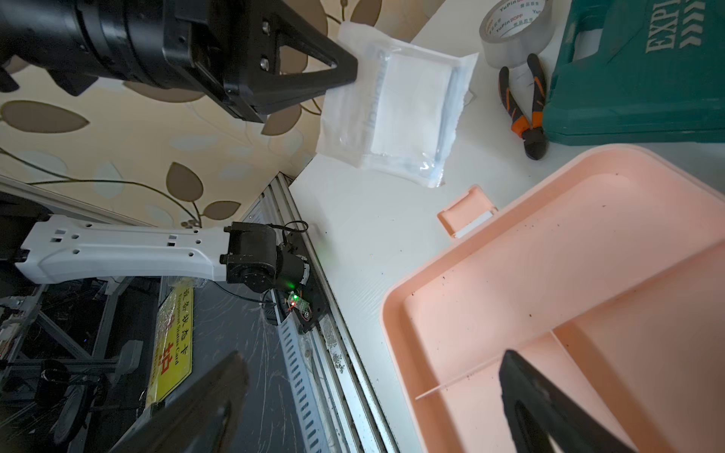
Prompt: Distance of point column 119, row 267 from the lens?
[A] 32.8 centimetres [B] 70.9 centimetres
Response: A

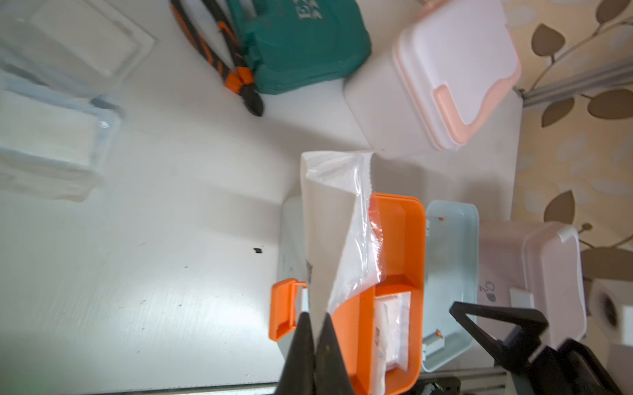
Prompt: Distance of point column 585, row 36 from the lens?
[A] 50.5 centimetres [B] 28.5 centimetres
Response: A

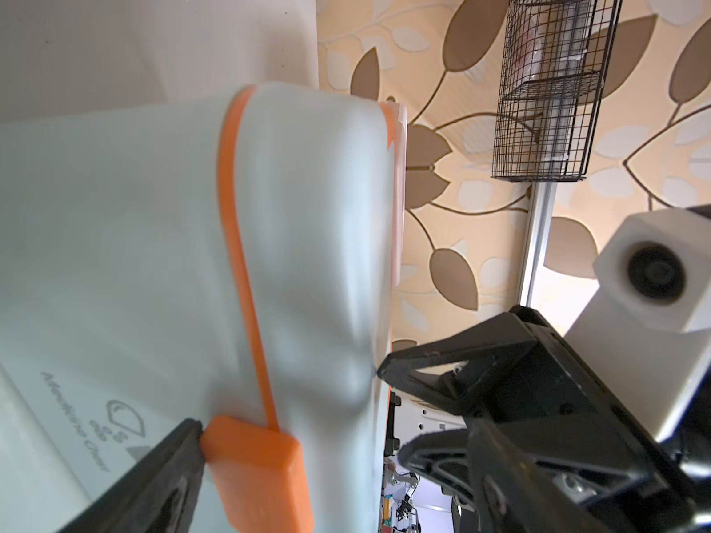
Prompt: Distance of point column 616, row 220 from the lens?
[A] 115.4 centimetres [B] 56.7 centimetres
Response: B

